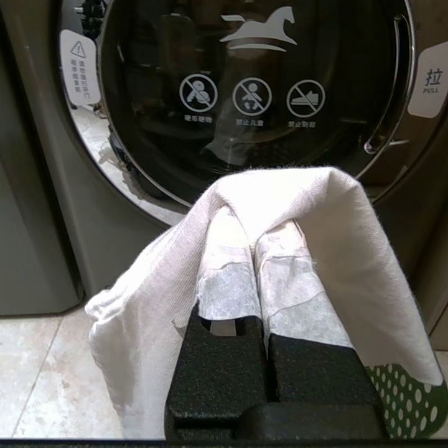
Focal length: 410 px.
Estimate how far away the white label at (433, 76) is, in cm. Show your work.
Actual size ≈ 9.3 cm
Edge pixels: (425, 117), (441, 43)
Apparent size = √((441 - 425)² + (117 - 43)²) = 76 px
Depth = focal length × actual size / apparent size = 410 × 9.3 / 76 = 50.2 cm
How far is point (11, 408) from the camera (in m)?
0.789
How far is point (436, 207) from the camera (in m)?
0.681
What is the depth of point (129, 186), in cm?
65.9
